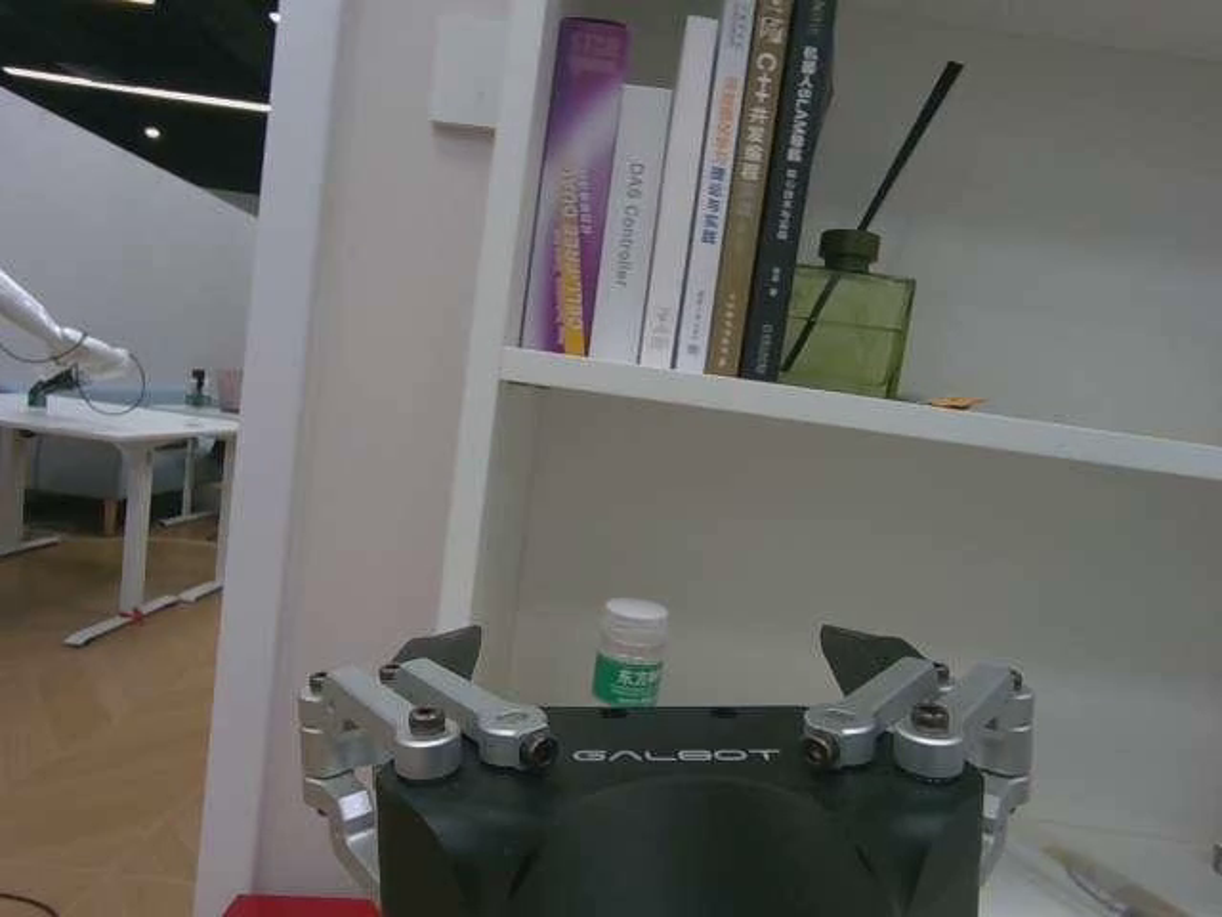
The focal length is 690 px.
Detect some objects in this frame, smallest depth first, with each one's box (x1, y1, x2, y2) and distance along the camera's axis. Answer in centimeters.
white bottle green label: [594, 653, 663, 707]; 38.3 cm
brown book: [706, 0, 792, 376]; 38.6 cm
black book: [739, 0, 836, 380]; 38.8 cm
white book: [640, 17, 718, 369]; 38.9 cm
purple book: [521, 17, 628, 355]; 39.2 cm
white book: [674, 0, 756, 373]; 39.4 cm
white book: [590, 86, 672, 363]; 39.6 cm
green glass diffuser bottle: [781, 229, 915, 397]; 44.9 cm
black reed stick: [781, 61, 964, 371]; 45.6 cm

